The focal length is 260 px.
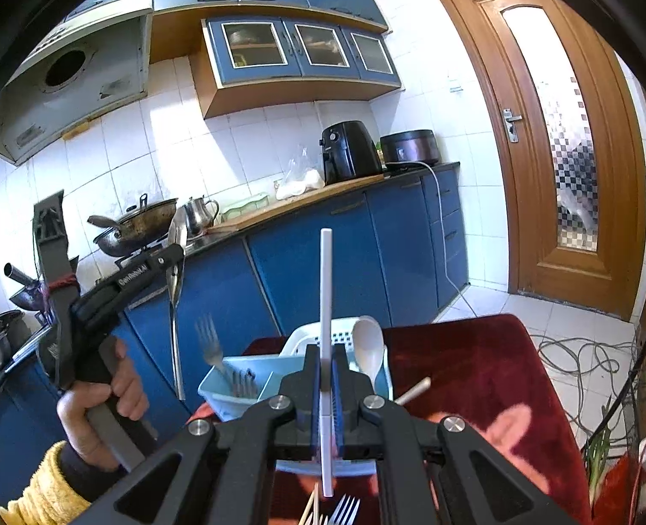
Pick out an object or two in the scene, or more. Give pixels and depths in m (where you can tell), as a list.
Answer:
- light blue utensil caddy [220, 384]: 0.256 m
- white chopstick [326, 314]
- white plastic spoon [369, 343]: 0.218 m
- white basket [299, 337]: 0.394 m
- dark red cloth [471, 365]: 0.318 m
- wooden chopstick [302, 517]

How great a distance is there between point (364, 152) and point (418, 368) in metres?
1.009

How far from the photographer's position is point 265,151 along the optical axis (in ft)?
3.936

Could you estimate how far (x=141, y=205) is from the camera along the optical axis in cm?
58.1

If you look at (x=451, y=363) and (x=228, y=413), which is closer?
(x=228, y=413)

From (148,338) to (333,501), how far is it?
23.36 inches

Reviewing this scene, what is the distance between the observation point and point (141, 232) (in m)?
0.637

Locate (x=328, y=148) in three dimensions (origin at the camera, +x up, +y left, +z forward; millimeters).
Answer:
(527, -25, 1123)

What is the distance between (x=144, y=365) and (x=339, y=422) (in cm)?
70.7

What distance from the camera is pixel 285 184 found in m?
1.079

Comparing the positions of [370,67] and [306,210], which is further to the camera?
[370,67]

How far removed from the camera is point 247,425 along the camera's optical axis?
0.215 ft

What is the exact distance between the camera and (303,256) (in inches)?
31.49

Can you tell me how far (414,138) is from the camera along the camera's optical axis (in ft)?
3.891

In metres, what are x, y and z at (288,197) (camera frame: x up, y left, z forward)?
(0.274, 0.143, 1.074)

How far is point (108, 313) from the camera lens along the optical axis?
0.122 meters

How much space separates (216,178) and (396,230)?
2.717ft

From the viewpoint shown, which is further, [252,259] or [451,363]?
[252,259]
